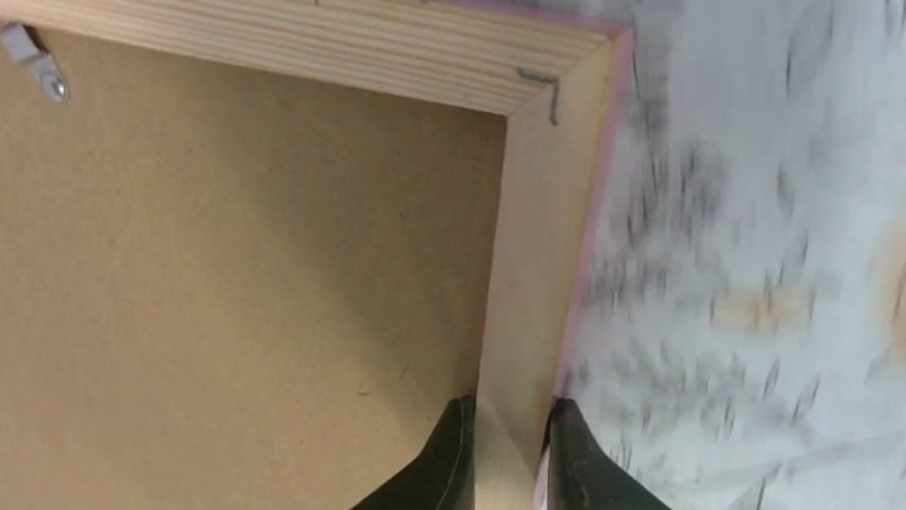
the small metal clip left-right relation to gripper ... Left
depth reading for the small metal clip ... 14.2 centimeters
